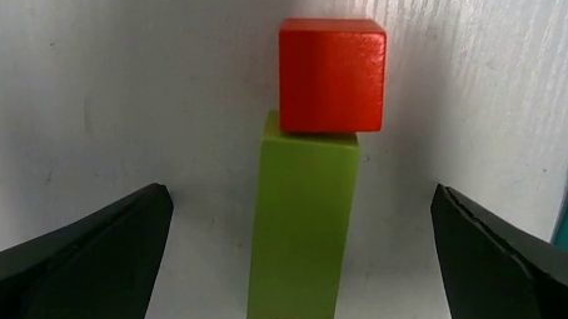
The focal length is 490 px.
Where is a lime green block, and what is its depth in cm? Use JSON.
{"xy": [308, 173], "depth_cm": 12.2}
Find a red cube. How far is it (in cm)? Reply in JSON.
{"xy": [329, 58], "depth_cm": 11.4}
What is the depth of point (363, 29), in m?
0.117
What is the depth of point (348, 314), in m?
0.167
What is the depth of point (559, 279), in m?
0.078
